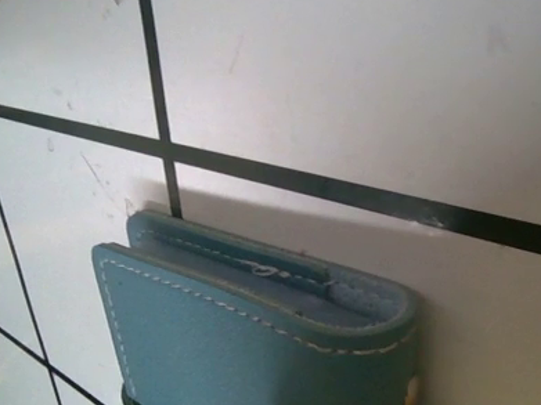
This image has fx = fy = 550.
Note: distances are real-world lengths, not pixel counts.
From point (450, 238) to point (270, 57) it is 0.040 m.
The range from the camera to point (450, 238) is 0.075 m.
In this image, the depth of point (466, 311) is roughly 0.076 m.
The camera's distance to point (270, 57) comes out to 0.089 m.
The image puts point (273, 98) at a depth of 0.091 m.
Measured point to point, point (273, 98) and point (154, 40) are 0.031 m apart.
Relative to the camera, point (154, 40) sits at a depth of 0.109 m.
